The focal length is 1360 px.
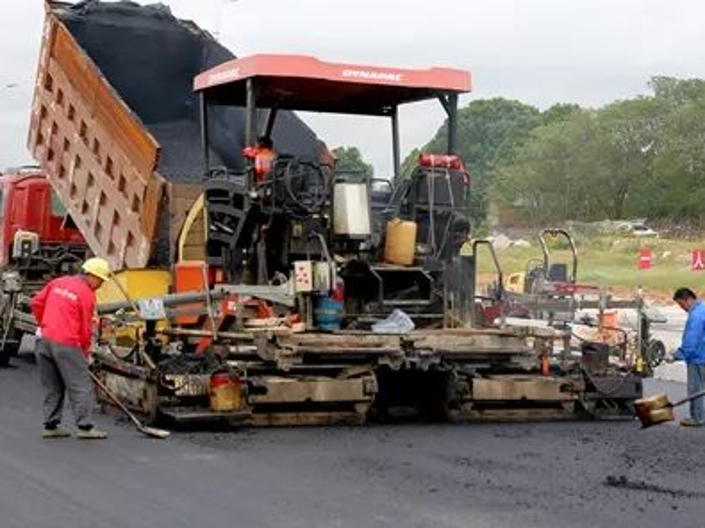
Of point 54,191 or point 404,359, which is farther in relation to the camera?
point 54,191

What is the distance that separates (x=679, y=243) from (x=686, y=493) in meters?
41.9

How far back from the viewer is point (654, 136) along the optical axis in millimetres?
74240

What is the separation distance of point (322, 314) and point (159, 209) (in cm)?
222

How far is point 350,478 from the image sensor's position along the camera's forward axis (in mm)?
8167

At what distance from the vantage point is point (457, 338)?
10663 mm

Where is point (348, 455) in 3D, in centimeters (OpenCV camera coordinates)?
(-2, 128, 909)

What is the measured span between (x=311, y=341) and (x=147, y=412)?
53.9 inches

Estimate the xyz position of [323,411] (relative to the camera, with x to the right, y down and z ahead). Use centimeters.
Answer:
(-22, 113, 1045)

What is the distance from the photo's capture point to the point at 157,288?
12038mm

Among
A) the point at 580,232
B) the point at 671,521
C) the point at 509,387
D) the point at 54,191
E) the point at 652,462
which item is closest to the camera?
the point at 671,521

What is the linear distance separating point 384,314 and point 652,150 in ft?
216

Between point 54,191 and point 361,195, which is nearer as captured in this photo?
point 361,195

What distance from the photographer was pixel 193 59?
14690 millimetres

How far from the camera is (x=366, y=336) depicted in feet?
34.0

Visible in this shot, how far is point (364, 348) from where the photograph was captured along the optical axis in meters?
10.3

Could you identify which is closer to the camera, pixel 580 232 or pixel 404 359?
pixel 404 359

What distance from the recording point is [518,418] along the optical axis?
11.0 meters

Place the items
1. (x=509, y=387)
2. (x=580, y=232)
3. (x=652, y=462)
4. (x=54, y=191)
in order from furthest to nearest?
(x=580, y=232)
(x=54, y=191)
(x=509, y=387)
(x=652, y=462)

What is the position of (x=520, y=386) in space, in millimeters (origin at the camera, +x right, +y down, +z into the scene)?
(1351, 986, 10892)

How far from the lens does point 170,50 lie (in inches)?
576

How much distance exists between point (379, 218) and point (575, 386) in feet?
6.99

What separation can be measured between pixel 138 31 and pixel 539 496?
8456mm
